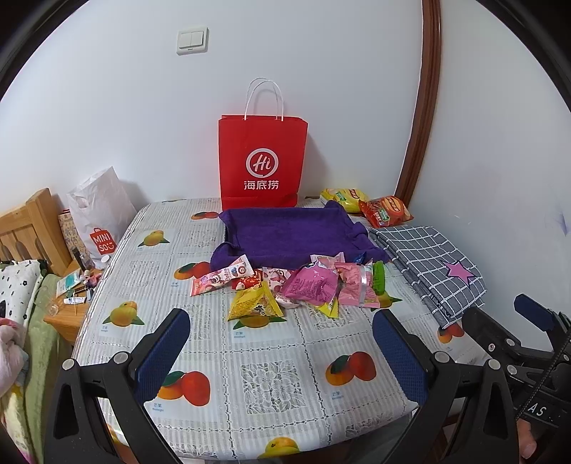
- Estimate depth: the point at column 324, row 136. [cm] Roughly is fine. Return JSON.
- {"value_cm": 64}
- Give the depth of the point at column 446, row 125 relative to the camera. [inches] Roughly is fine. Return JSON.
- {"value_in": 20}
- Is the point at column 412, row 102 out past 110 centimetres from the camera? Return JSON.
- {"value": false}
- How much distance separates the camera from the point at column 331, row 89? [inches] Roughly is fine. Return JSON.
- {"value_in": 21}
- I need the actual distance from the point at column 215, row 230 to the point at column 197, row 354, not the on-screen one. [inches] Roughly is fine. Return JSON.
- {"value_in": 13}
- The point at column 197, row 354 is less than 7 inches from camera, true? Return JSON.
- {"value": false}
